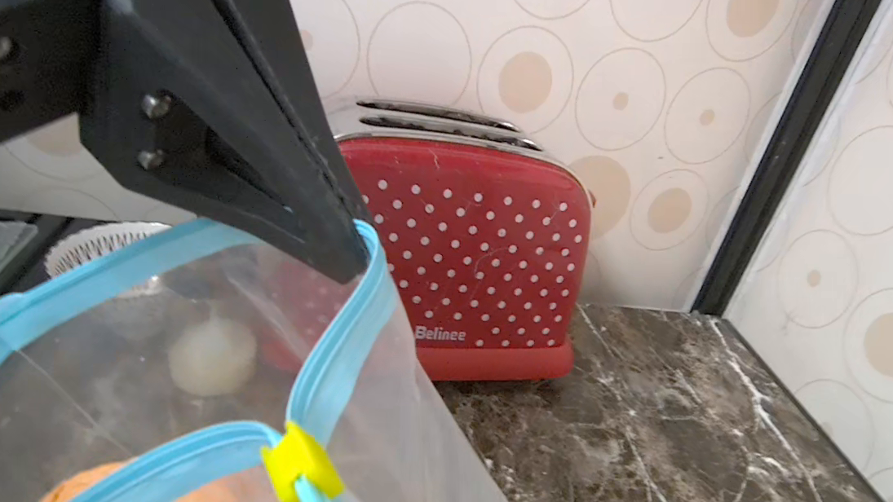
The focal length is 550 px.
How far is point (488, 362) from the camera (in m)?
0.472
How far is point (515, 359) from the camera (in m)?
0.480
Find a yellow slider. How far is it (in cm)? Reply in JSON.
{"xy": [301, 472], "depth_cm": 9.6}
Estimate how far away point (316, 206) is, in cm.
14.3
